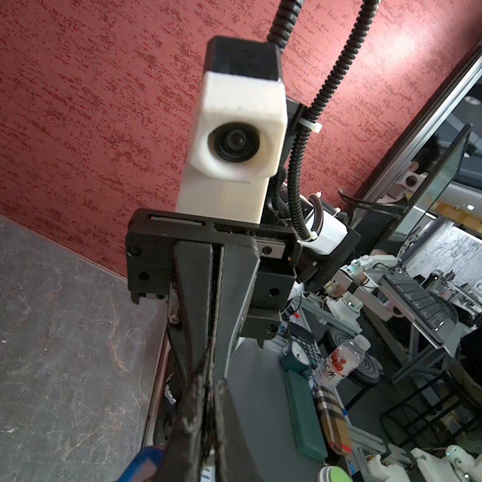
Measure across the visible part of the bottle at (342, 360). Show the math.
True size ~ 18.1 cm
Edges: (320, 384), (365, 337)
Size in the image = sqrt((365 - 320)**2 + (384 - 337)**2) = 65 px
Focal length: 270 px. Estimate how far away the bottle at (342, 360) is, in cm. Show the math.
Distance from the camera = focal length * true size / size in the image = 270 * 18.1 / 65 = 75.2 cm
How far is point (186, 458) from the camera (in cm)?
6.2
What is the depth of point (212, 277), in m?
0.140
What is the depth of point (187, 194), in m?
0.149
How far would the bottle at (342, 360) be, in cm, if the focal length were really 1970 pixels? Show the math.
Distance from the camera = focal length * true size / size in the image = 1970 * 18.1 / 65 = 548.6 cm
